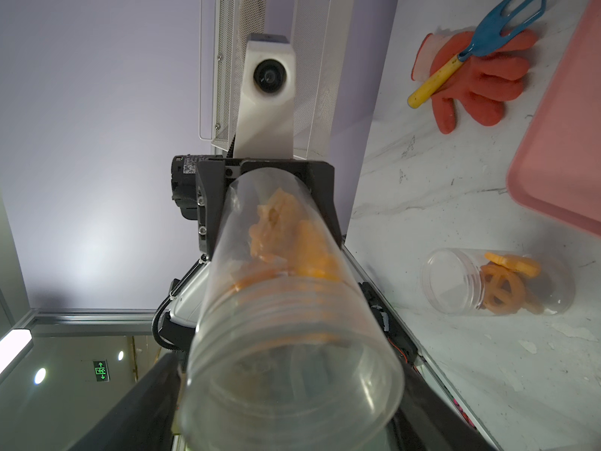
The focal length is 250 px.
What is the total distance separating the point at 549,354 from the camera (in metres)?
0.30

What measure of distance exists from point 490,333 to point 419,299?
0.423 ft

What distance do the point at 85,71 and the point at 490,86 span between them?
0.77m

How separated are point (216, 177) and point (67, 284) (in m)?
0.85

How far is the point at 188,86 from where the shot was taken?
0.58 meters

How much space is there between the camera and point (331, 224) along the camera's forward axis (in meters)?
0.16

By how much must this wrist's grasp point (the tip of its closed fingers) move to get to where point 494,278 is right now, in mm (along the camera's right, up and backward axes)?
(211, -3, -194)

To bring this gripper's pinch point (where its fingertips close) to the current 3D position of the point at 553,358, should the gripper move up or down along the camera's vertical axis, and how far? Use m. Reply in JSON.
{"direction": "down", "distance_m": 0.081}

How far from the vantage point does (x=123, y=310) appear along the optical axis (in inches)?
30.10

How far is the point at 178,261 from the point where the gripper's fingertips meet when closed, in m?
0.75

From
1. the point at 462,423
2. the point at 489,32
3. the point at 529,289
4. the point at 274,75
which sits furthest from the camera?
the point at 489,32

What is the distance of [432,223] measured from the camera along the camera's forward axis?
463 millimetres

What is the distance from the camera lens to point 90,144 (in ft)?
1.88

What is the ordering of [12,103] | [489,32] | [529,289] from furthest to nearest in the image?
[12,103], [489,32], [529,289]

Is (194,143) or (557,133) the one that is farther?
(194,143)

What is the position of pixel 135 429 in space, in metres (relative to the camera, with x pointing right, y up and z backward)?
(-0.044, -0.050, -0.063)

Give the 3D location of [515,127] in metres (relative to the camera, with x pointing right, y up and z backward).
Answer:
(0.263, 0.113, -0.339)

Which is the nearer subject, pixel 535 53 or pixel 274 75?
pixel 274 75

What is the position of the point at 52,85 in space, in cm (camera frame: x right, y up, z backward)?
(-56.3, 29.7, -51.1)

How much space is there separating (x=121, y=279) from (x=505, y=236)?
0.90 meters

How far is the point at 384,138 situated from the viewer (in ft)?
2.00

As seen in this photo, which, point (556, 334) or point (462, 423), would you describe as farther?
point (556, 334)

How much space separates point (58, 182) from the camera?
587mm

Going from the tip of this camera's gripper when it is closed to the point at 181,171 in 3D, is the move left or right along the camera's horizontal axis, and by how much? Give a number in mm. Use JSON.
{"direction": "left", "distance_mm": 118}

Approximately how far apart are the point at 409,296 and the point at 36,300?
1023 millimetres

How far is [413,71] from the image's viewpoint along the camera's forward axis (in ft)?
1.64

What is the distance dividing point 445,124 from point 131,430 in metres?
0.50
